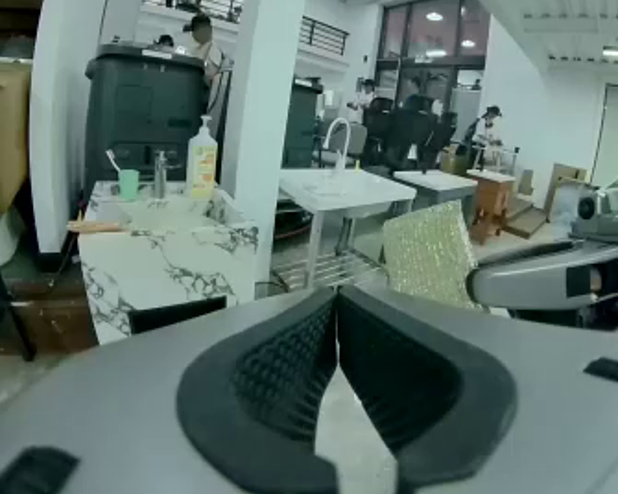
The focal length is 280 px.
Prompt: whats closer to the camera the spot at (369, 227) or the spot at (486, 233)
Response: The spot at (369, 227).

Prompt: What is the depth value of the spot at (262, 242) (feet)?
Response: About 4.6 ft.

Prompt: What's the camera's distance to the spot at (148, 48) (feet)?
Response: About 3.0 ft.

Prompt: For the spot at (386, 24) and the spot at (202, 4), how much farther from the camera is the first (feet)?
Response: About 3.1 ft.

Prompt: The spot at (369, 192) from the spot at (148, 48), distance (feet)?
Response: About 4.2 ft.

